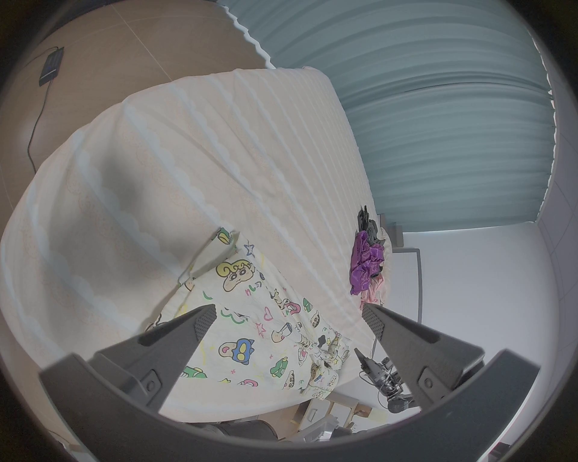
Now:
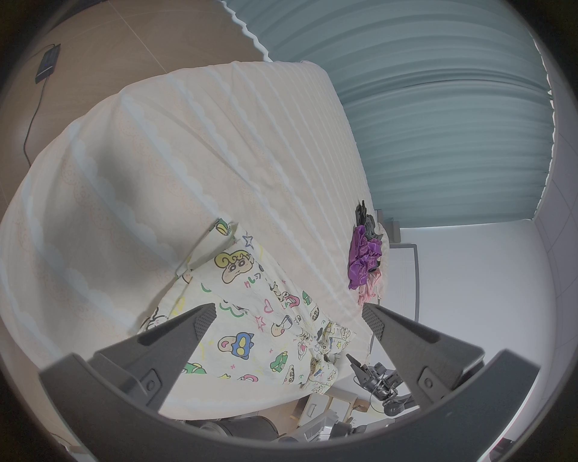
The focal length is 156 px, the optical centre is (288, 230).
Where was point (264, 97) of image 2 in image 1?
[266, 105]
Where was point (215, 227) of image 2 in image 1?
[217, 237]
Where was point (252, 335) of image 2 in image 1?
[252, 341]
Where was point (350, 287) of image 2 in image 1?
[352, 293]
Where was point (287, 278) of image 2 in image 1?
[288, 286]
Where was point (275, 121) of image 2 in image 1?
[277, 129]
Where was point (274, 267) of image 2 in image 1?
[275, 275]
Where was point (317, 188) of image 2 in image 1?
[319, 194]
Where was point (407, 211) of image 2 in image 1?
[410, 216]
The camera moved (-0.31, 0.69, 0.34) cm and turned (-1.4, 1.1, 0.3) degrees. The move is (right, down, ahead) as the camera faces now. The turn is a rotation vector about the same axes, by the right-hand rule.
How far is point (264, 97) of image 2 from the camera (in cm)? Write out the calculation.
Match in image 1: (266, 105)
Lens distortion: too large to triangulate
Depth by eye ≈ 26.6 cm
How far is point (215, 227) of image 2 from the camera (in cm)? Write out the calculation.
Match in image 1: (217, 237)
Lens distortion: small
With the camera's turn undone = (217, 237) rotated by (1.4, -1.1, -0.3) degrees = (213, 234)
Shift in y = 234 − 227 = 7 px, too small to triangulate
Depth by eye ≈ 17.4 cm
